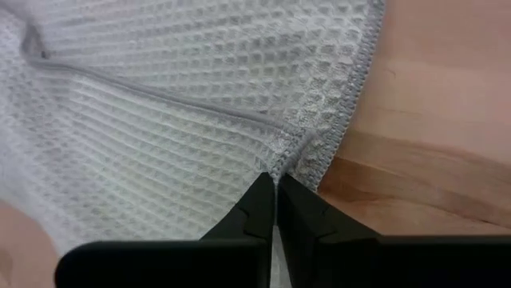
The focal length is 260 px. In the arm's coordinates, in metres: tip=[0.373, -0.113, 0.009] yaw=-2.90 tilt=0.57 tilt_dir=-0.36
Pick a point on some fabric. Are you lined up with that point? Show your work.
Fabric: at (171, 97)
Going straight down, the gripper lands at: (291, 181)
Offset right in the picture ≈ -0.070 m
Offset up in the picture ≈ 0.043 m
Picture right, in the arm's axes = (cos(yaw), sin(yaw)) = (cos(-2.90), sin(-2.90)) = (-0.971, -0.239)
Picture up, in the arm's axes = (-sin(yaw), cos(yaw)) = (0.239, -0.971)
Move = offset right × picture right + offset up × picture up = -0.070 × (-0.971, -0.239) + 0.043 × (0.239, -0.971) = (0.078, -0.025) m
New position = tip + move = (0.373, -0.113) + (0.078, -0.025) = (0.451, -0.138) m
Distance to move = √(0.078² + (-0.025)²) = 0.082 m
Lined up (within 0.02 m)? 0.082 ≥ 0.02, so no
